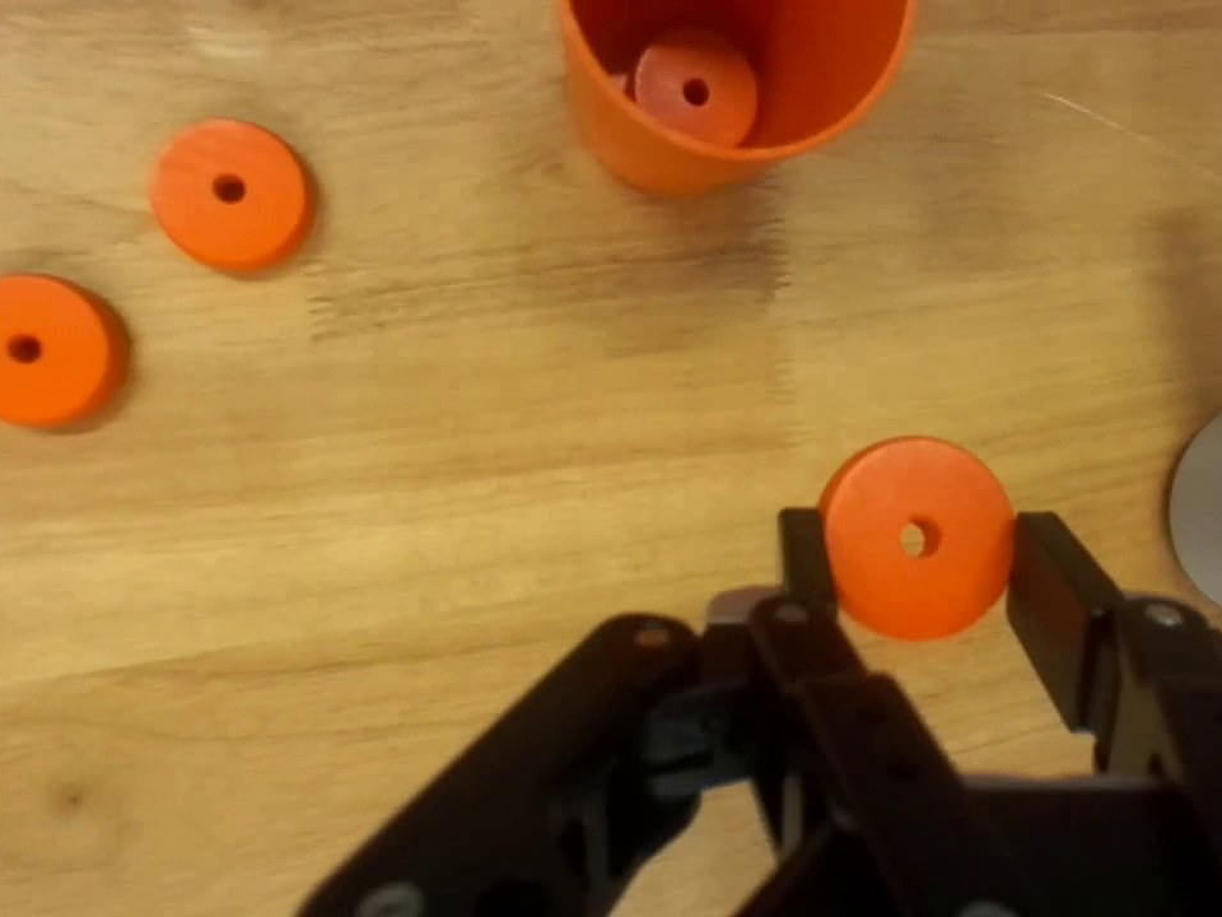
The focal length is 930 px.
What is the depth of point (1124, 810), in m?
0.093
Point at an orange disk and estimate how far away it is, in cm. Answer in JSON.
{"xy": [912, 482], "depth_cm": 16.7}
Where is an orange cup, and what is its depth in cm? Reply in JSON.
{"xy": [821, 46], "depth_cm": 23.9}
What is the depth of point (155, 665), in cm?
24.5
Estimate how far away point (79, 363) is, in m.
0.227
